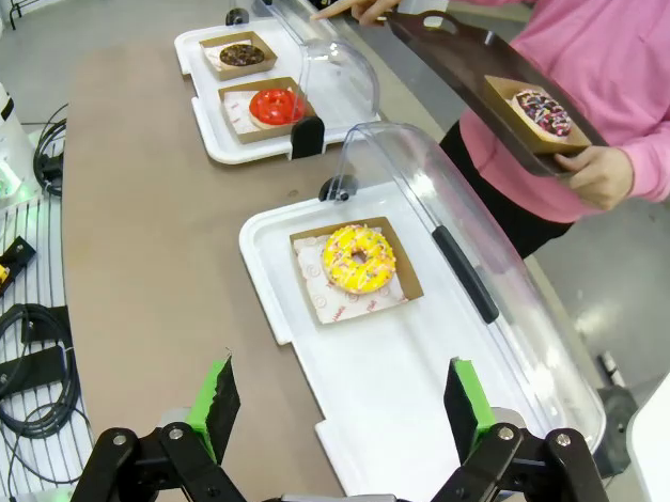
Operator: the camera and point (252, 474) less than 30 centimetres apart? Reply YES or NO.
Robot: NO
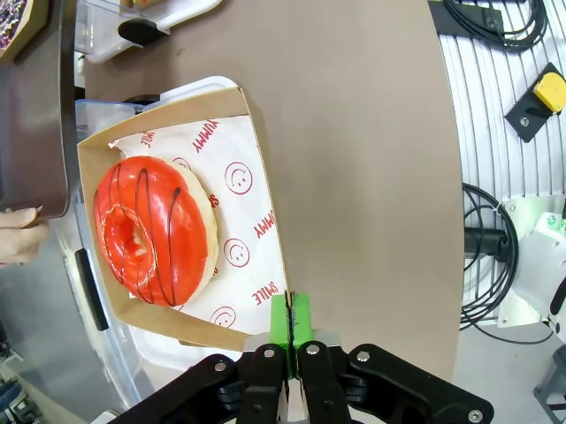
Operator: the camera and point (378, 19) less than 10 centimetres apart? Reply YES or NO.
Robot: NO
